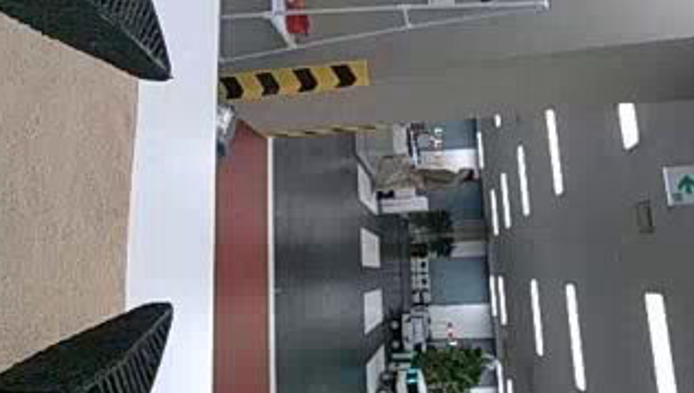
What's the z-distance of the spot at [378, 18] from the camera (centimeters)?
225.5 cm
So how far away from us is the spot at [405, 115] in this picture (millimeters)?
2761 mm
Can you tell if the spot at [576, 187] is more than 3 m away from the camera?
Yes
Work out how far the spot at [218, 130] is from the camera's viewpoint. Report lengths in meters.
2.198 m
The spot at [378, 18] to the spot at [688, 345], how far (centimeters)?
298.8 cm
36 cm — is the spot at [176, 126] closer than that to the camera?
No
